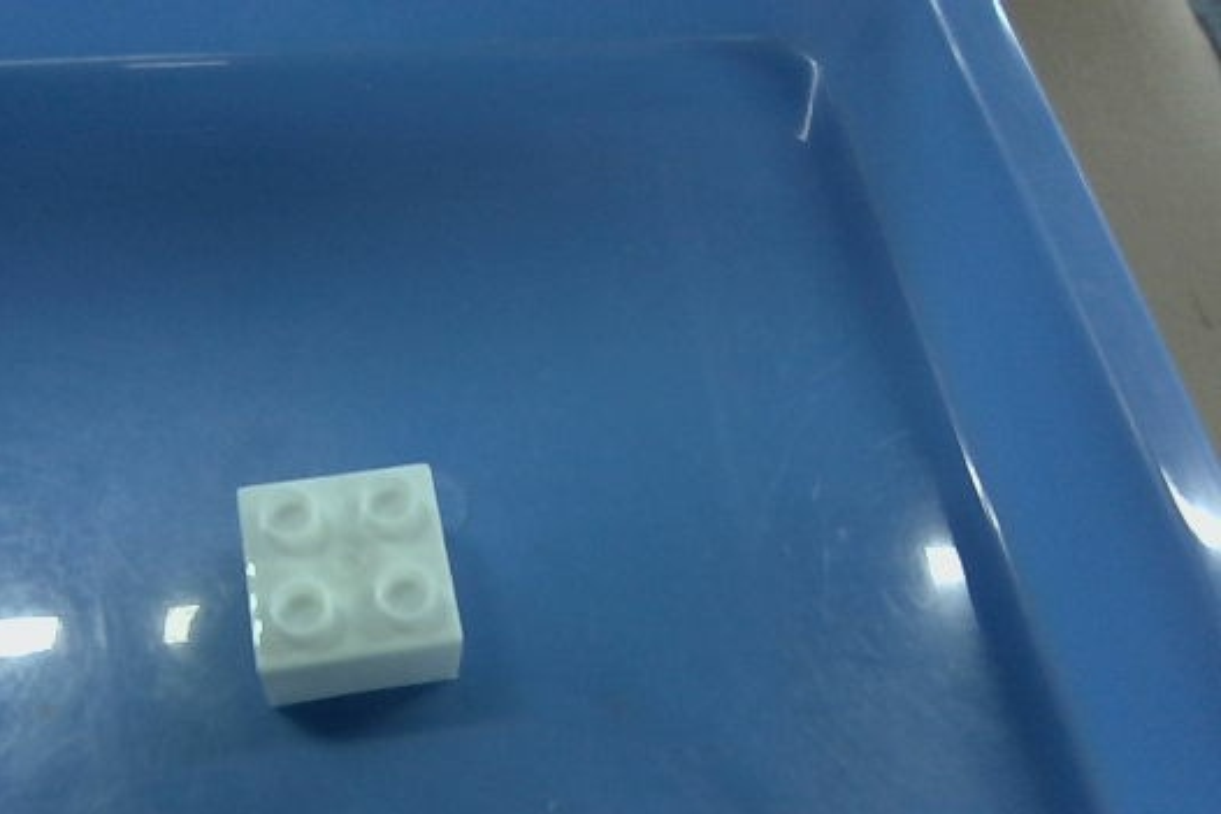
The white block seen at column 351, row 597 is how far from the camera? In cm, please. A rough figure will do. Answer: Maybe 17 cm.
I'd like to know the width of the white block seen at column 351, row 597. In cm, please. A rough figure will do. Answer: Best guess: 3 cm.
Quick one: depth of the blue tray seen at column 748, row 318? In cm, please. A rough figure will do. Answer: I'd estimate 22 cm.
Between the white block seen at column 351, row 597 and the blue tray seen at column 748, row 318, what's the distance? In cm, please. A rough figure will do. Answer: It's about 11 cm.
